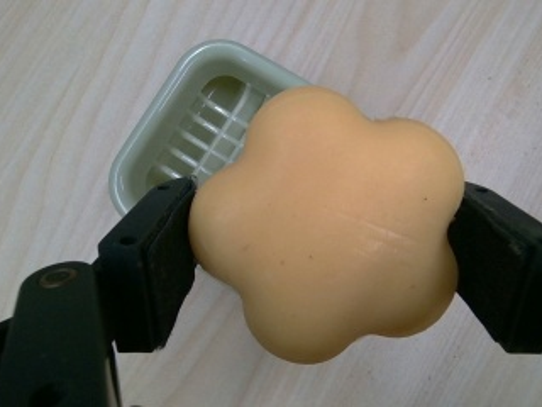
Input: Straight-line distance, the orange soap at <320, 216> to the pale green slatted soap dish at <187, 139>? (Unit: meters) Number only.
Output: 0.105
